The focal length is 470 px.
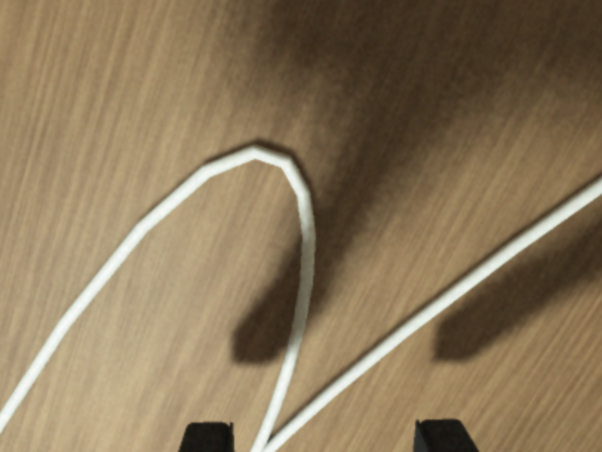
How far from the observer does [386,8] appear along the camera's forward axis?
99 millimetres

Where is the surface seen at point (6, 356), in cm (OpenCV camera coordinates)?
(-7.8, 3.4, 12.1)

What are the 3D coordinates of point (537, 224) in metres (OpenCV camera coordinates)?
(0.056, -0.001, 0.114)

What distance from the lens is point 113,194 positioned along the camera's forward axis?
0.357 feet

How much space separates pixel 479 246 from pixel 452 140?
0.091ft

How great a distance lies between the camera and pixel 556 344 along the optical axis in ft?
0.42

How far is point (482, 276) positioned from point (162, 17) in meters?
0.10

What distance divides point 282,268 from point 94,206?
48 millimetres

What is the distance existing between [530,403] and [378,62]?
10.1 cm

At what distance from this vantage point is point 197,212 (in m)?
0.11

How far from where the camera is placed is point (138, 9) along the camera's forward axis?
0.316ft

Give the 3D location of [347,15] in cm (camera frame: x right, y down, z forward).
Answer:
(1.0, -4.5, 9.9)

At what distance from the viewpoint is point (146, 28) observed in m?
0.10

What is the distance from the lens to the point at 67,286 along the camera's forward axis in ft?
0.38

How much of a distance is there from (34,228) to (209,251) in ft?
0.14

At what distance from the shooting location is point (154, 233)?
112mm

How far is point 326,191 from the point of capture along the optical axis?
111mm
